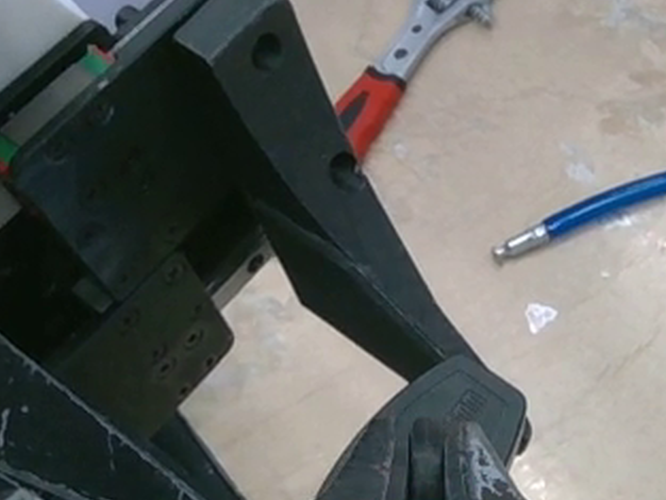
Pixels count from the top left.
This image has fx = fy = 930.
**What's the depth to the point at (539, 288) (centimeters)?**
The point at (539, 288) sits about 49.1 centimeters away.

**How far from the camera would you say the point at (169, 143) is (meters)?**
It's about 0.195 meters away.

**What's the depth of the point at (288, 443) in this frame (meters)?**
Roughly 0.497 meters from the viewpoint.

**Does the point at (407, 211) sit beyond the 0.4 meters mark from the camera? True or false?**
true

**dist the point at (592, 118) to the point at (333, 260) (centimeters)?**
I get 36.7 centimeters.

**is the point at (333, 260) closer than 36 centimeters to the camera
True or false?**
true

